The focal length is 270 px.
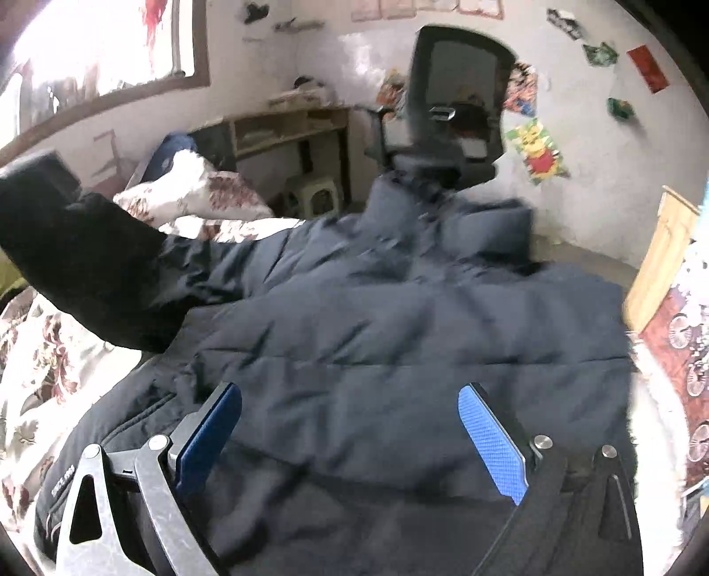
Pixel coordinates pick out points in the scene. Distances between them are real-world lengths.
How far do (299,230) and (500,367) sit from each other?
326 mm

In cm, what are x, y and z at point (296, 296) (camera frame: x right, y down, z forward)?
(-4.8, -1.1, 24.5)

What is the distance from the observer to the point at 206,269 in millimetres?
341

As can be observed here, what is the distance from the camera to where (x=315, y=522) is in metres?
0.14

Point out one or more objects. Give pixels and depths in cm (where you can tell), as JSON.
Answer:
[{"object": "dark navy padded jacket", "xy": [399, 337], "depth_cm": 20.5}, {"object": "black office chair", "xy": [448, 102], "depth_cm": 63.5}, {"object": "wooden board", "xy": [660, 262]}, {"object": "floral pillow", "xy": [195, 195], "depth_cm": 52.7}, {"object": "small stool", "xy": [319, 195], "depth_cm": 142.7}, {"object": "floral bedsheet", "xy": [40, 355]}]

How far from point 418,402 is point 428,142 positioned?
0.83m

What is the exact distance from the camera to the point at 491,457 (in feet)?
0.25

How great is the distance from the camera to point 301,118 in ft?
3.36

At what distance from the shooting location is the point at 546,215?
1.34 m

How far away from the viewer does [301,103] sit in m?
1.12

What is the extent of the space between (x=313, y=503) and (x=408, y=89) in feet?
3.06

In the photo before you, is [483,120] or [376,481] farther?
[483,120]

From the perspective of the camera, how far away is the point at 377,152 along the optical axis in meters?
0.86

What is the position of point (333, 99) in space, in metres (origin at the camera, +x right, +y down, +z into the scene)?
(-0.103, -1.329, 1.360)

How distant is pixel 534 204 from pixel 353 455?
5.990 feet

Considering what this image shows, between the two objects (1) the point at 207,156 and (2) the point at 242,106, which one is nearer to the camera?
(1) the point at 207,156

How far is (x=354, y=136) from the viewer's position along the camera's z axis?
1517mm

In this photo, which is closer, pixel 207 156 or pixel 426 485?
pixel 426 485
